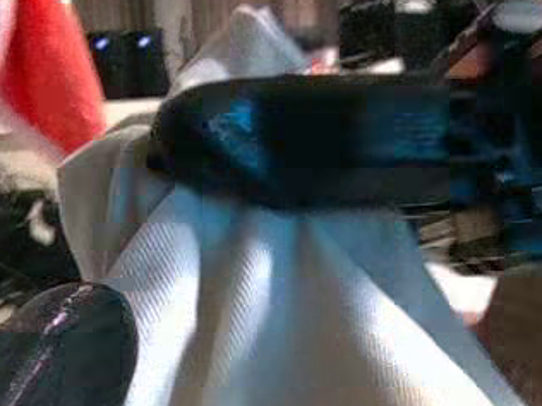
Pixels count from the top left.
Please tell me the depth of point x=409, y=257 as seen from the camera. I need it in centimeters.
about 13.7 cm
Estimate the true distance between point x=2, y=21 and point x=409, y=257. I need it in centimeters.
about 31.4 cm
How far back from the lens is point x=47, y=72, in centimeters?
about 44.0 cm
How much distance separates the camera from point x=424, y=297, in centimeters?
about 13.2 cm
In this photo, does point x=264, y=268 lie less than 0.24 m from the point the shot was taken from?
yes
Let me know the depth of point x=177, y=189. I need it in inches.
about 5.4 in
